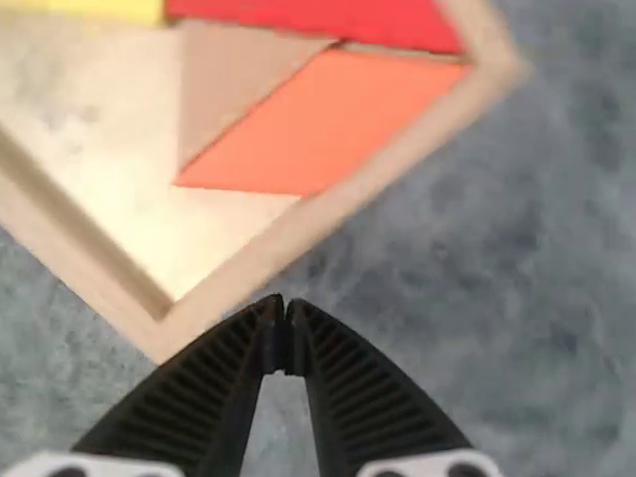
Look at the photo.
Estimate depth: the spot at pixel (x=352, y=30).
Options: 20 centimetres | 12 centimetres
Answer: 12 centimetres
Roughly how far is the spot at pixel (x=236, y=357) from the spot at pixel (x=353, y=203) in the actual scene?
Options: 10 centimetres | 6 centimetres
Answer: 6 centimetres
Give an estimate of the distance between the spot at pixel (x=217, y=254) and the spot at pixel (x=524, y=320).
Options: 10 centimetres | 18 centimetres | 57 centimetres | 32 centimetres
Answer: 10 centimetres
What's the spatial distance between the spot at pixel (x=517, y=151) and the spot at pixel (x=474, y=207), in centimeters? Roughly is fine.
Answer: 2 centimetres.
